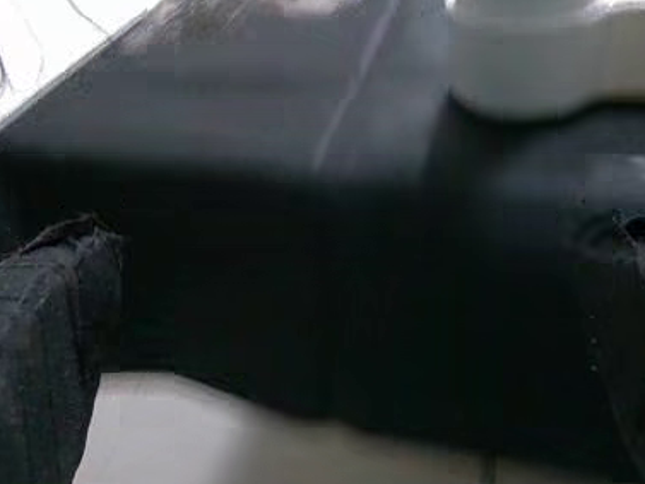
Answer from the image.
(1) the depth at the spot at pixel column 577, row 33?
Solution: 196 millimetres
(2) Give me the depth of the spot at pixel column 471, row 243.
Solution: 196 millimetres
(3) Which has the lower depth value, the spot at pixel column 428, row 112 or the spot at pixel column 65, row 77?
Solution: the spot at pixel column 428, row 112
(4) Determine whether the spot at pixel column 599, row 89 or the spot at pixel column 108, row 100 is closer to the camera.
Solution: the spot at pixel column 599, row 89
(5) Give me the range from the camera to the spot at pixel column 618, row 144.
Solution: 217 millimetres
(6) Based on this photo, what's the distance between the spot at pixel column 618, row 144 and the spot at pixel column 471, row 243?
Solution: 62 millimetres
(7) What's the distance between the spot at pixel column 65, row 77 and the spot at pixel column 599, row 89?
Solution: 233 millimetres
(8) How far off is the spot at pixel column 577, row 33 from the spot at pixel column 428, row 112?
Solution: 65 millimetres
